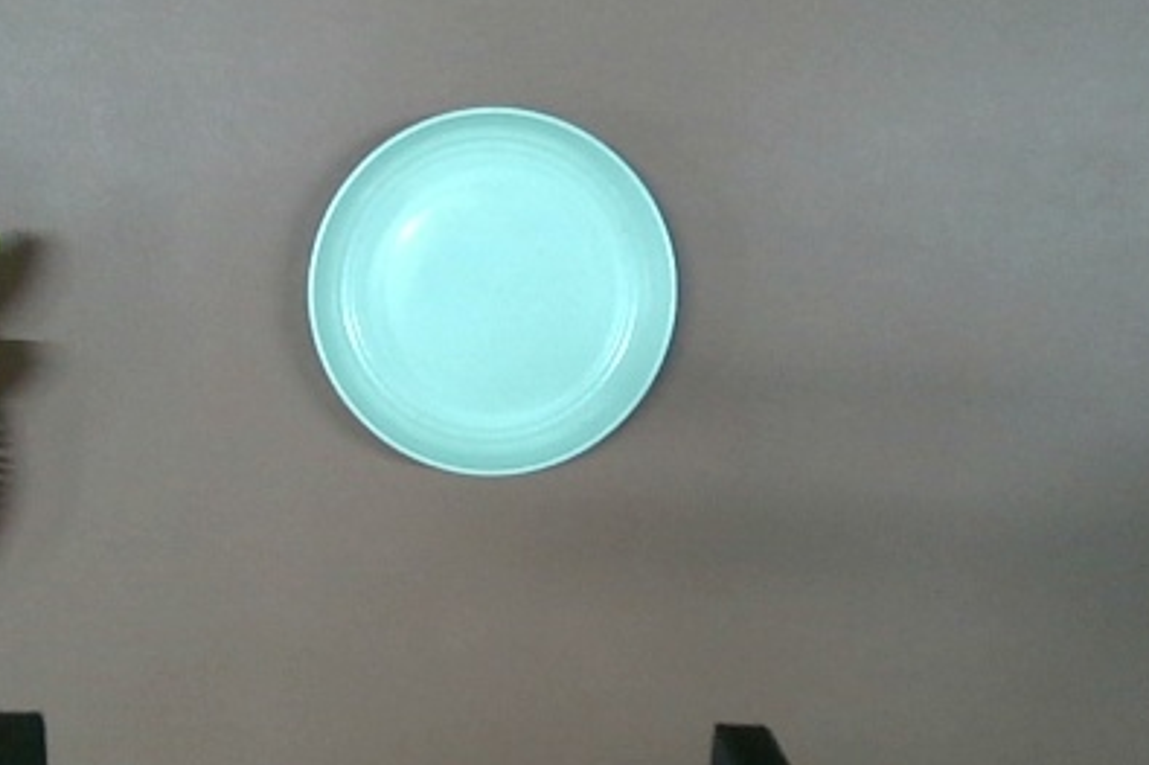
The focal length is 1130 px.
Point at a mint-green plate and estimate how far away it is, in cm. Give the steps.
Location: (490, 283)
Edge pixels: (309, 290), (676, 290)
Size in the image = 676 - 309 = 367 px
Physical size ≈ 19.8 cm
Depth = focal length × physical size / size in the image = 1130 × 19.8 / 367 = 61.0 cm
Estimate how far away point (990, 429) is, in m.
0.652
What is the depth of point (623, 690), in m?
0.665
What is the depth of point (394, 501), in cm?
64.6
